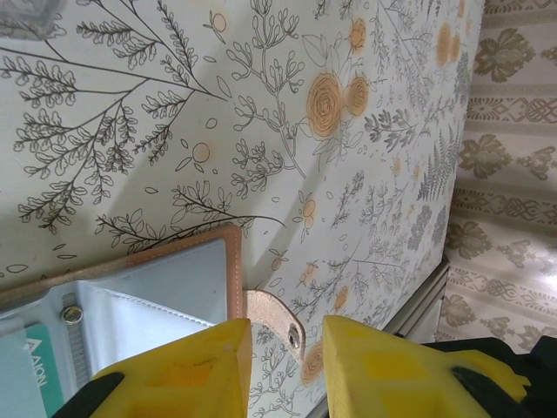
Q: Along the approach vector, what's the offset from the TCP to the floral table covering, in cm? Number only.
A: 6.6
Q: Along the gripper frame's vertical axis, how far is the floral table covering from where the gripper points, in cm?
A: up by 4.5
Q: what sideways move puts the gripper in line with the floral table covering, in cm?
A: left by 4.8
